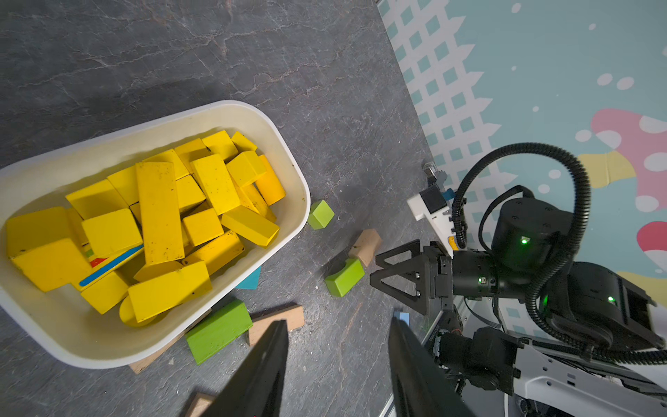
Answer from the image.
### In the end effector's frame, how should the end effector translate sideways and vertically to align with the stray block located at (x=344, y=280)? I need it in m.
It's 0.012 metres to the right and 0.169 metres down in the gripper's frame.

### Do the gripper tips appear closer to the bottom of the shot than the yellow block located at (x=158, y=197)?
Yes.

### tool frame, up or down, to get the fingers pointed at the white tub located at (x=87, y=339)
For pointing at the white tub located at (x=87, y=339), the required vertical shift in the end effector's frame is down.

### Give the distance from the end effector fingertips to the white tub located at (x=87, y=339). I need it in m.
roughly 0.216 metres

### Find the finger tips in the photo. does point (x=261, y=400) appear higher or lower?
In the photo, point (x=261, y=400) appears lower than the finger tips.

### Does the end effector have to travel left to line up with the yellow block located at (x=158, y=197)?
yes

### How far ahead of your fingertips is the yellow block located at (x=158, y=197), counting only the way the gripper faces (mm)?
About 140 millimetres.

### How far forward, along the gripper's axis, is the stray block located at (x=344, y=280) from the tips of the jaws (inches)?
About 8.0 inches along the axis.

